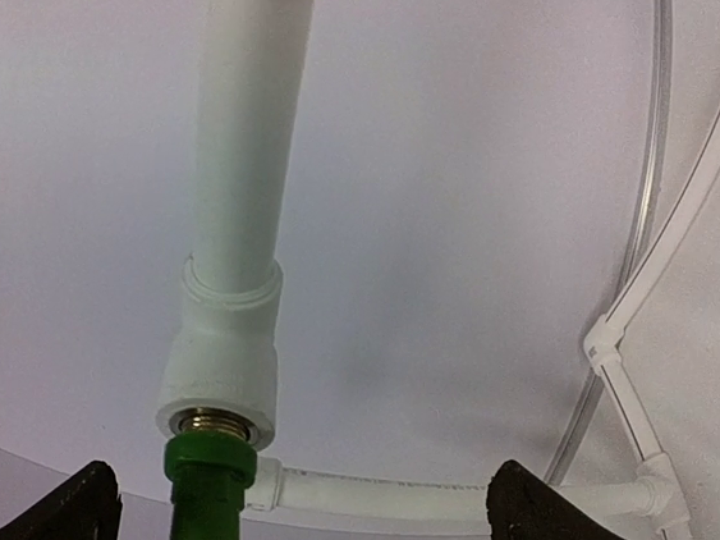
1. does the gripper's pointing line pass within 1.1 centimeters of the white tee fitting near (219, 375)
no
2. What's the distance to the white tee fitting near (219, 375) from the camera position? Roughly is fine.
Depth: 13 centimeters.
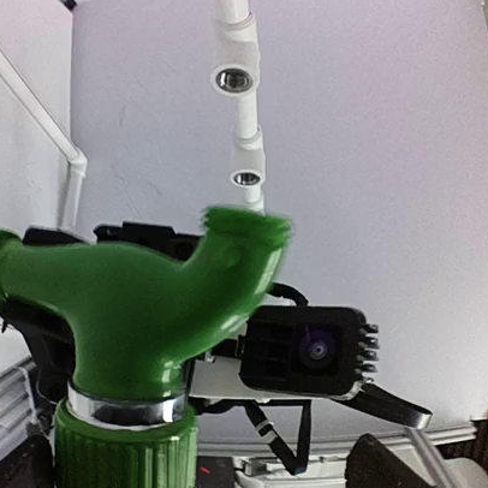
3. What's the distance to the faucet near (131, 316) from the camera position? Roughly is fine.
Depth: 8 centimeters.
